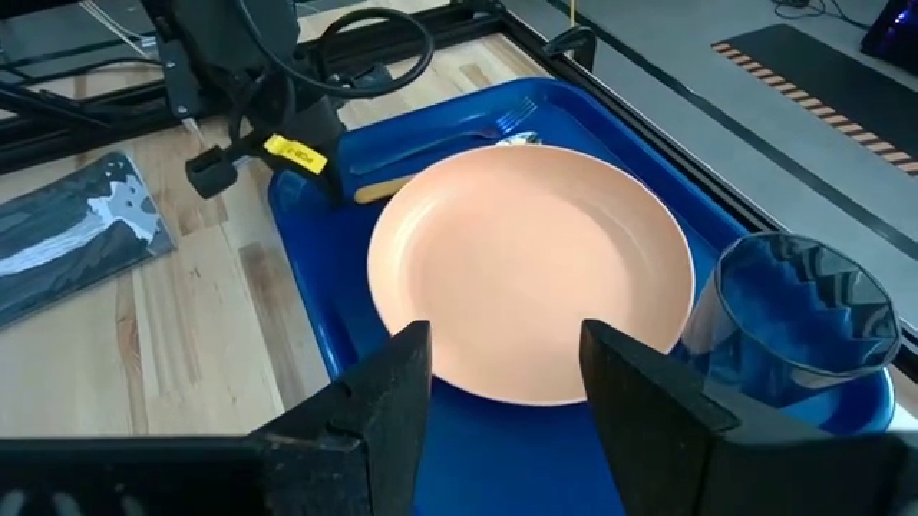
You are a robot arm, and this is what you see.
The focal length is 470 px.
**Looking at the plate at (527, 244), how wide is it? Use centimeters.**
24.4 centimeters

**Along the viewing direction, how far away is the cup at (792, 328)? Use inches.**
10.9 inches

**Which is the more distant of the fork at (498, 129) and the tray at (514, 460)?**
the fork

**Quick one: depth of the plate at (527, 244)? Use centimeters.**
40.3 centimeters

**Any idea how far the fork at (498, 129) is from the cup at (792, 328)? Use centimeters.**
34.0 centimeters

